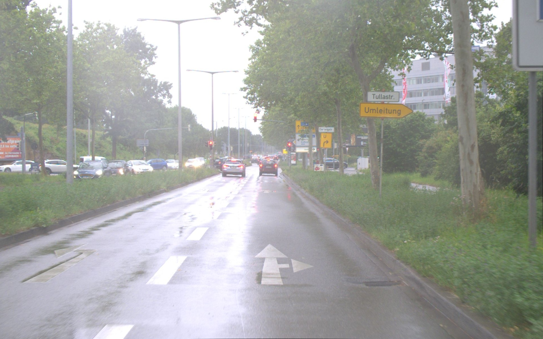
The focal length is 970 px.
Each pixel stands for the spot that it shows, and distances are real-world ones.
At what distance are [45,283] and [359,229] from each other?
8884 mm

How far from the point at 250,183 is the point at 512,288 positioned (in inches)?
2787

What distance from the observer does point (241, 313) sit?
30.2ft

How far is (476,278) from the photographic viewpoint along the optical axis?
8982 millimetres

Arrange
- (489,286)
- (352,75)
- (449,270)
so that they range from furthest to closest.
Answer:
(352,75) → (449,270) → (489,286)

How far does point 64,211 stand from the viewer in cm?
2085

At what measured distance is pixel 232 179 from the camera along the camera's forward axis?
257 ft

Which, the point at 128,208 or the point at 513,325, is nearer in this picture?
the point at 513,325

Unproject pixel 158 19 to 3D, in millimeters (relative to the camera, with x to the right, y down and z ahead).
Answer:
(-6977, -9132, 60666)

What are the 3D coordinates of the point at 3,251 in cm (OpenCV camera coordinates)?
(-416, 133, 1513)

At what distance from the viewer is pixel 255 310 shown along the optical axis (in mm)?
9435

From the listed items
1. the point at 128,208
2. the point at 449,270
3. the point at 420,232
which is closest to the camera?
the point at 449,270

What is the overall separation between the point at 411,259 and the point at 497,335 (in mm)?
4770

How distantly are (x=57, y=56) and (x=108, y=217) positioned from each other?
2488 centimetres

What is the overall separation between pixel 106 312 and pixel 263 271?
3.94 metres

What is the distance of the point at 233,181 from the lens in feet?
258

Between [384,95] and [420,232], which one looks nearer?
[420,232]

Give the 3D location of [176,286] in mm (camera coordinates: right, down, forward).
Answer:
(-1085, 1396, 11337)

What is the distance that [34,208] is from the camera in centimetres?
2019

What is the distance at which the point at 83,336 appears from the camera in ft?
26.7

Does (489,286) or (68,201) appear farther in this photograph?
(68,201)

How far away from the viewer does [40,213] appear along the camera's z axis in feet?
62.6

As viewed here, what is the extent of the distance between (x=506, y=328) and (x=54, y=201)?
1402cm
